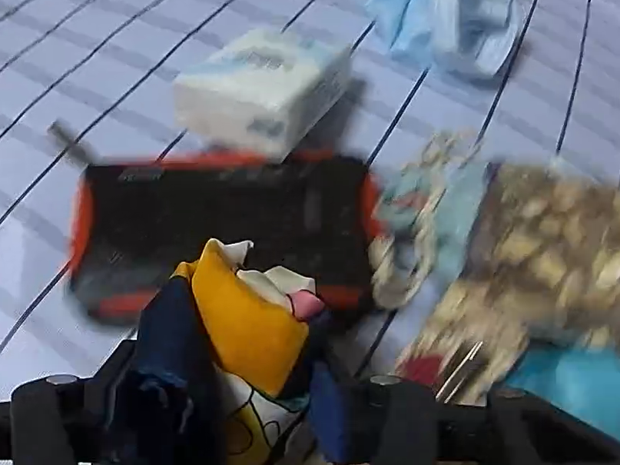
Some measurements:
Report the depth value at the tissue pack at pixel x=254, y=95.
21.4 cm
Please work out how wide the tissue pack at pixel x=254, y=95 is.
6.3 cm
